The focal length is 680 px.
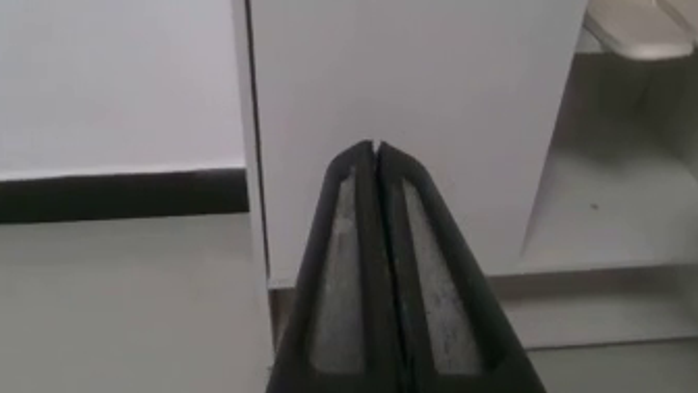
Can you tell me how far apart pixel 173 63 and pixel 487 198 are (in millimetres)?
448

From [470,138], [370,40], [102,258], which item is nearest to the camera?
[370,40]

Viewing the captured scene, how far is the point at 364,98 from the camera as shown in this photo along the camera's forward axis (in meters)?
0.590

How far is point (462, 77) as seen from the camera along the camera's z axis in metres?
0.593

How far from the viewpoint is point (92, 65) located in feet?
2.847

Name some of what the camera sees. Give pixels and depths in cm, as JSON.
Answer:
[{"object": "bottom shelf", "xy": [634, 208], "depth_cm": 85.1}]

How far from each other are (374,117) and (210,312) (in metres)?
0.426

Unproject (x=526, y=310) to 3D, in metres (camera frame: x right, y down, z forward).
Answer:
(0.231, 0.149, 0.900)

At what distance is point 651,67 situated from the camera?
982 mm

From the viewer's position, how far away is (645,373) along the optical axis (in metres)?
0.872

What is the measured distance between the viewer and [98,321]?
34.80 inches

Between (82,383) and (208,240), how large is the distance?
0.880ft

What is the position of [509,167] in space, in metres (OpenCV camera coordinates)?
(0.156, -0.028, 0.670)

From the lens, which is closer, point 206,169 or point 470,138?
point 470,138

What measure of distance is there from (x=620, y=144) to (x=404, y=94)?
18.64 inches

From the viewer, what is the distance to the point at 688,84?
0.896 meters

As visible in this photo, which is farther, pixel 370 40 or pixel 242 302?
pixel 242 302

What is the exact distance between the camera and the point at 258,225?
2.179ft
